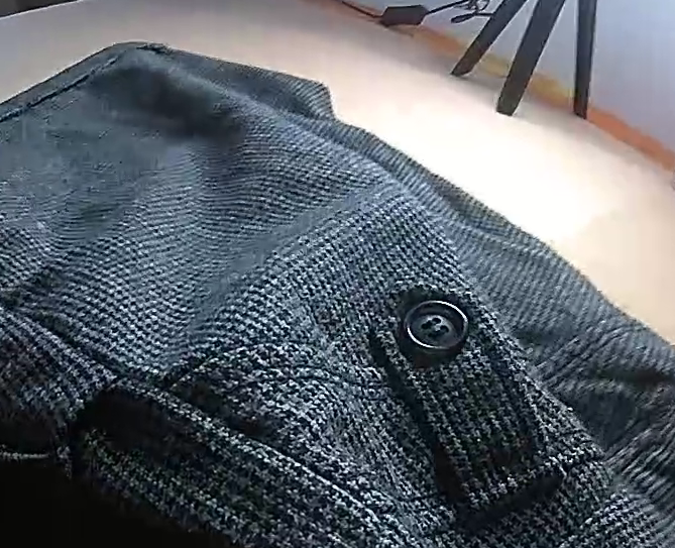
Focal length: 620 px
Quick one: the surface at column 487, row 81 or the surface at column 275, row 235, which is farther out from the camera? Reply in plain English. Farther: the surface at column 487, row 81
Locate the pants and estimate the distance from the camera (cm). column 304, row 351, 13.1 cm
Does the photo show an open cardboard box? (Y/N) N
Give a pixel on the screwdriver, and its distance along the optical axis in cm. This image doesn't seem to have a screwdriver in it.
